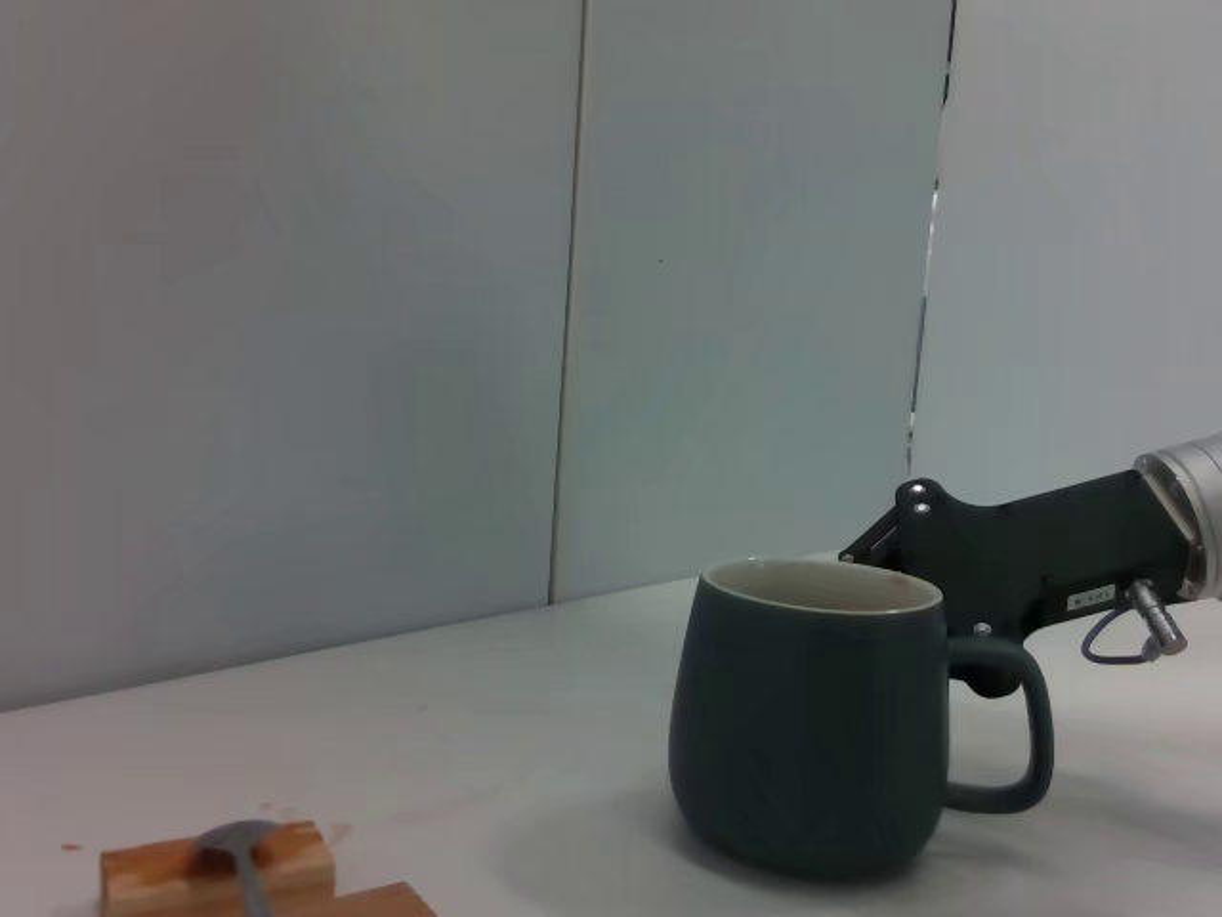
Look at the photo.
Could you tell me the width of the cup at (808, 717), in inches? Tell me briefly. The real-world width of the cup at (808, 717) is close to 4.6 in.
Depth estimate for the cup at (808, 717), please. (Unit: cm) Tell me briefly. The estimated depth of the cup at (808, 717) from the camera is 33.5 cm.
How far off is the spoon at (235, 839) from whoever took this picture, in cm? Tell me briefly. The z-distance from the camera to the spoon at (235, 839) is 31.7 cm.
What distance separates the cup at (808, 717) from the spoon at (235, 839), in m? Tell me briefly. The real-world distance between the cup at (808, 717) and the spoon at (235, 839) is approximately 0.162 m.
